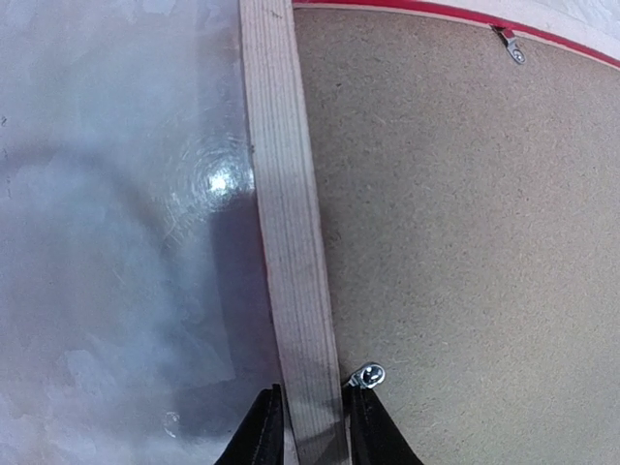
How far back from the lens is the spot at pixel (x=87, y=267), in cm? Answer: About 9.0 cm
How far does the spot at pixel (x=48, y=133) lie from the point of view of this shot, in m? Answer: About 0.085 m
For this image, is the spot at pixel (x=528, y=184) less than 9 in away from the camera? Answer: Yes
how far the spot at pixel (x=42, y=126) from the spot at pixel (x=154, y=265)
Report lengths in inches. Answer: About 2.5 in
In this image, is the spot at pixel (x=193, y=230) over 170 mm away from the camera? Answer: No
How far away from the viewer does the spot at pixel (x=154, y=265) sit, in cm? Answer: About 9.5 cm
